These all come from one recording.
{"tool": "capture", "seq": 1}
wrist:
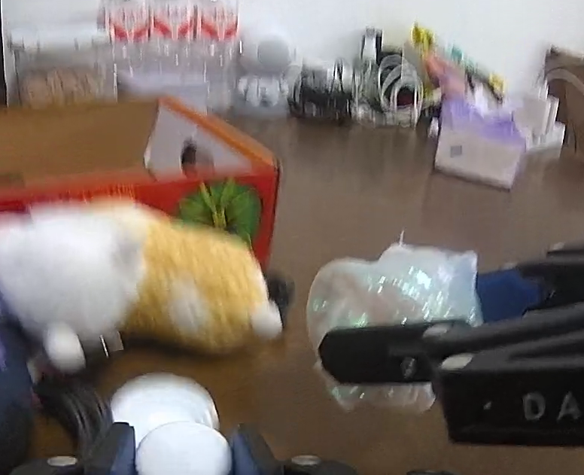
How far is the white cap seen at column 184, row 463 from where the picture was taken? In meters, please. 0.124
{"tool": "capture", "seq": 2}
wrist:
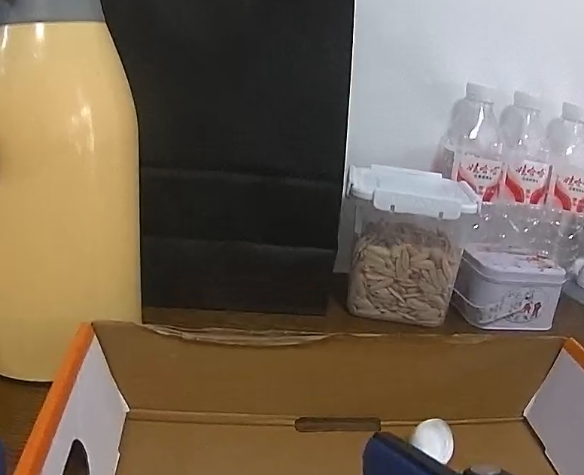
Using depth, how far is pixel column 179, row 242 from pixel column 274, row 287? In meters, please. 0.095
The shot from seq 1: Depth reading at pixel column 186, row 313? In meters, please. 0.236
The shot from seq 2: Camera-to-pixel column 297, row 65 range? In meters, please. 0.456
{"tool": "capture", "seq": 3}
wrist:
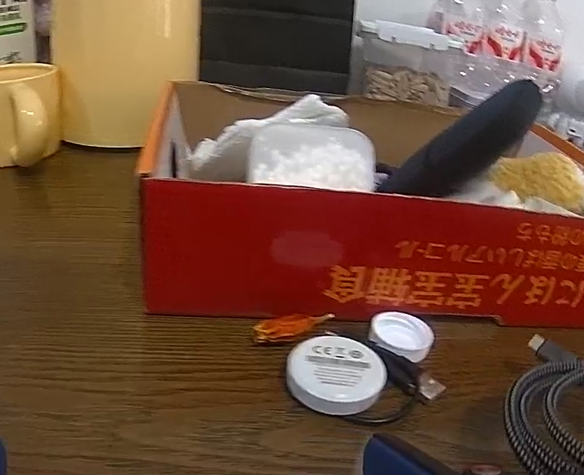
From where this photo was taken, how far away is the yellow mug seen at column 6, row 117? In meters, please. 0.403
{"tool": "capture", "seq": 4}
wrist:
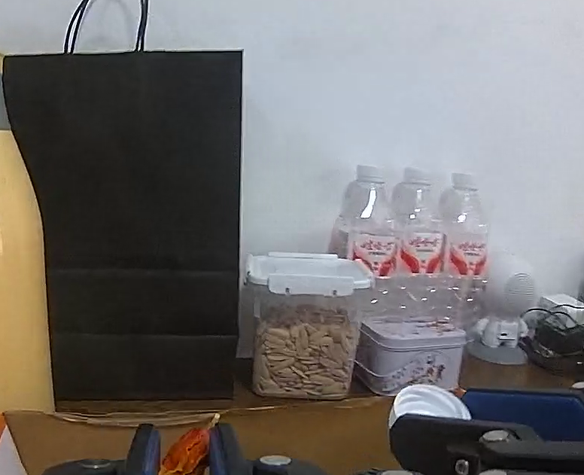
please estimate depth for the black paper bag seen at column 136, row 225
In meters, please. 0.492
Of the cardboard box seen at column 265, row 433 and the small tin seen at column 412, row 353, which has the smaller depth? cardboard box
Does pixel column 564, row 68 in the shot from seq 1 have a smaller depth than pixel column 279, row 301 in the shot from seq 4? no
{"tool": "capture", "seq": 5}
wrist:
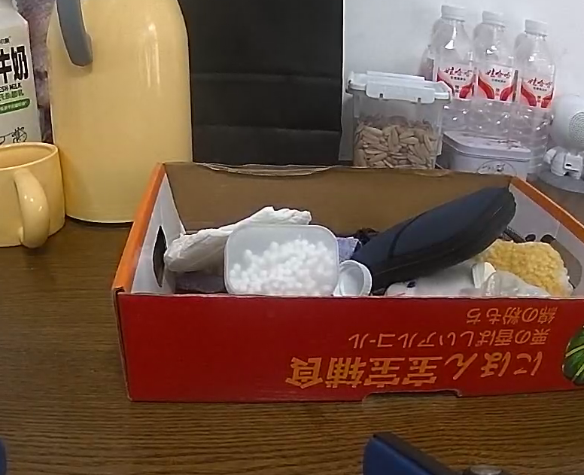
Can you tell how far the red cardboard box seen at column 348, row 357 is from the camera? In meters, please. 0.290
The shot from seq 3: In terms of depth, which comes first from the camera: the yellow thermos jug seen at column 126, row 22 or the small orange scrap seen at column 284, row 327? small orange scrap
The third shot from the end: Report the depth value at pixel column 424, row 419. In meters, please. 0.223
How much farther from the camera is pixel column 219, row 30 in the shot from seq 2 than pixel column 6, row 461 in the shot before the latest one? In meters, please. 0.170
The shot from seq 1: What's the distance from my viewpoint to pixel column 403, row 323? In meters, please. 0.161
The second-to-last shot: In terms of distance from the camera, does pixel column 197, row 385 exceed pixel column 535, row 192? no
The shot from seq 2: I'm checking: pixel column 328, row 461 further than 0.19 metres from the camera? yes
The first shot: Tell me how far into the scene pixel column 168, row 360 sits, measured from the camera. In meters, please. 0.257
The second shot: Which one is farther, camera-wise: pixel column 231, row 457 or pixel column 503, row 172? pixel column 503, row 172
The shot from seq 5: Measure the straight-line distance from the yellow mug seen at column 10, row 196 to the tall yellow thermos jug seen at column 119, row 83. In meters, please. 0.140
